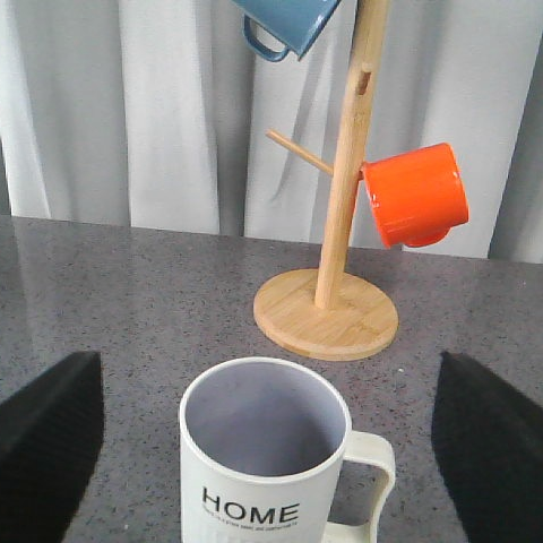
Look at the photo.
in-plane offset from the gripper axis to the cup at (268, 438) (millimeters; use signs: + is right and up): [-4, -140]
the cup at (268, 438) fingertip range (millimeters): 219
